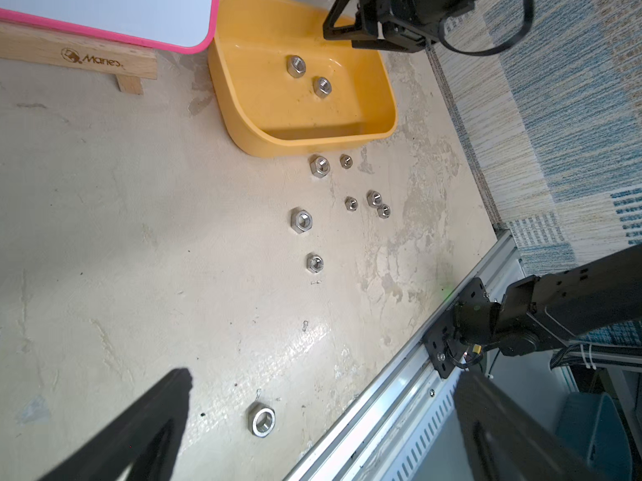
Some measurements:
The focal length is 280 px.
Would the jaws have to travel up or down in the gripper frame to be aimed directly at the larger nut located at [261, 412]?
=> Move the gripper down.
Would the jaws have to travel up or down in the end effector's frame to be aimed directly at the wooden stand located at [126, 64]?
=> Move the gripper up.
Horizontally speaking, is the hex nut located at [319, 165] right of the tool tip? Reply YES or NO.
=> NO
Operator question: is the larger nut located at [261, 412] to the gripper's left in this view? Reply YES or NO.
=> YES
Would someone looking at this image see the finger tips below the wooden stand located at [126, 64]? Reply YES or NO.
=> YES.
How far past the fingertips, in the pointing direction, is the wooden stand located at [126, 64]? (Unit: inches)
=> 8 in.
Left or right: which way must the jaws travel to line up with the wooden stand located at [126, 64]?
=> For the wooden stand located at [126, 64], it's left.
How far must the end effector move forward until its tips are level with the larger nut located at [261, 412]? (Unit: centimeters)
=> Approx. 10 cm.
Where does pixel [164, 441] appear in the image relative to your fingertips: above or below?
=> In the image, pixel [164, 441] is below the fingertips.
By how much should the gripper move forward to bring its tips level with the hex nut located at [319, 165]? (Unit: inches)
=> 12 in ahead.
